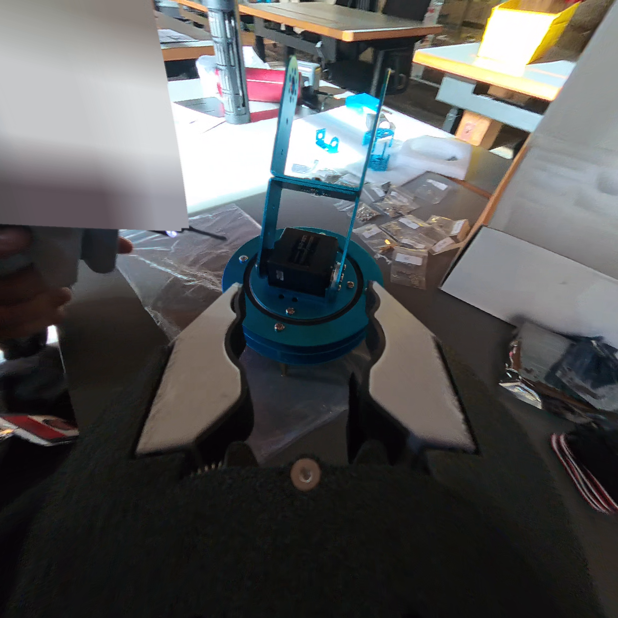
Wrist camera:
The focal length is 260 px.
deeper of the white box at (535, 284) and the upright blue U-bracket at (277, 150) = white box
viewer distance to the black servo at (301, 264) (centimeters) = 16.9
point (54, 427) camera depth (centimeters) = 25.2
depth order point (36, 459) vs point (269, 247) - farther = point (36, 459)
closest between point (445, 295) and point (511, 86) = point (445, 295)
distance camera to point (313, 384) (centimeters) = 22.3
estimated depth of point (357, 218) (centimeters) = 36.9
